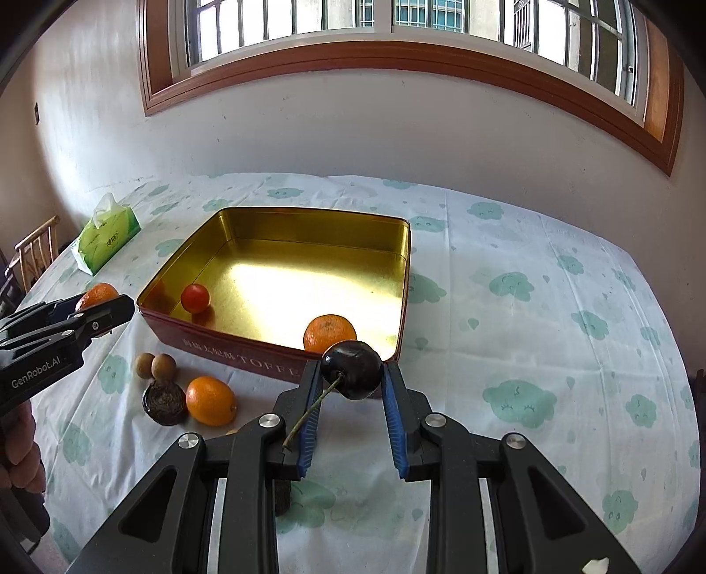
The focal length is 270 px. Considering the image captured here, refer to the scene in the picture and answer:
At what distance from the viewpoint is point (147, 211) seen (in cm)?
44.3

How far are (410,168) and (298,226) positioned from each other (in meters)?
0.364

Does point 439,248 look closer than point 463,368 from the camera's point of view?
No

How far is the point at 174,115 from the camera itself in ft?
1.830

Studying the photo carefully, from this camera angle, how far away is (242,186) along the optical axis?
18.47 inches

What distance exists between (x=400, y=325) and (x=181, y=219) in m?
0.434

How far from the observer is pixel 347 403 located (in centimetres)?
19.1

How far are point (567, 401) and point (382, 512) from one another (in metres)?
0.184

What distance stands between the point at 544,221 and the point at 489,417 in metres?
0.386

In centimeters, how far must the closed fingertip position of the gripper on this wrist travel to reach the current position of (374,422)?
7.4

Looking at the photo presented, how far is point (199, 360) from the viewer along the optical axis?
21.2 centimetres

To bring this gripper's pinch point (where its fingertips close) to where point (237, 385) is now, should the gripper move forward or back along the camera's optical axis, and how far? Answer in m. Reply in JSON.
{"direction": "forward", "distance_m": 0.069}

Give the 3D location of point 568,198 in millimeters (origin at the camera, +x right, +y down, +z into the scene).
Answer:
(498, -235, 447)

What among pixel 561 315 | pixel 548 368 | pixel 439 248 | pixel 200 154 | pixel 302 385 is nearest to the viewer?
pixel 302 385

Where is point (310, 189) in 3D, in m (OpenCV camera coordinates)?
(-0.073, -0.193, 0.443)

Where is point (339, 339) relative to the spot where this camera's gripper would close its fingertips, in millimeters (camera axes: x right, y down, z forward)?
(-11, -8, 66)

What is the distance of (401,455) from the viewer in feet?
0.230

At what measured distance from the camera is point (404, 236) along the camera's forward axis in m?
0.272

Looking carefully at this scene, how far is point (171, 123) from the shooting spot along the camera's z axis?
0.578 metres

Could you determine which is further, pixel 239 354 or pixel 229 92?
pixel 229 92

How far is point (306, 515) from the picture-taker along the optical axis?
0.434 ft

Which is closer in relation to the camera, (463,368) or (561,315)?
(463,368)

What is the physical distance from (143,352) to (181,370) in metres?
0.061

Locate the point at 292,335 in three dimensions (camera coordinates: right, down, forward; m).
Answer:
(-0.053, 0.032, 0.235)

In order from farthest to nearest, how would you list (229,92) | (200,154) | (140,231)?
(200,154)
(229,92)
(140,231)

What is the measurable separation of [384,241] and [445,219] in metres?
0.138

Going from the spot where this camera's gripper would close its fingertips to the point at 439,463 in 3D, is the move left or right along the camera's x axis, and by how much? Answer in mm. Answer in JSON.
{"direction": "right", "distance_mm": 23}
